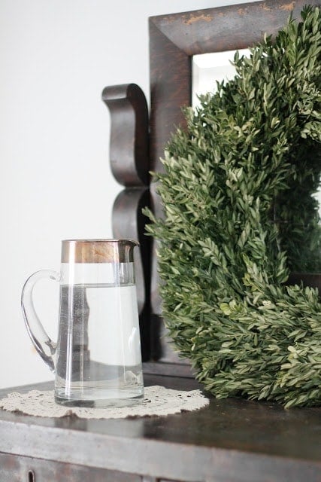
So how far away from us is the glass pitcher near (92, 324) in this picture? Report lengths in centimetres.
158 centimetres.

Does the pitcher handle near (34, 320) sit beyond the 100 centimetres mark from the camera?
Yes.

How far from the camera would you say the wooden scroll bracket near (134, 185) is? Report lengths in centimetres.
187 centimetres.

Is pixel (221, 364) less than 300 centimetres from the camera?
Yes.

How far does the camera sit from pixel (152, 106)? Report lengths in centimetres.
187 centimetres.

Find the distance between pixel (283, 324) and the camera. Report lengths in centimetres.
159 centimetres.

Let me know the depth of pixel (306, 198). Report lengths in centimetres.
173 centimetres.

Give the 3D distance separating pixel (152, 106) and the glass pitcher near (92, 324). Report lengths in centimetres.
44 centimetres.

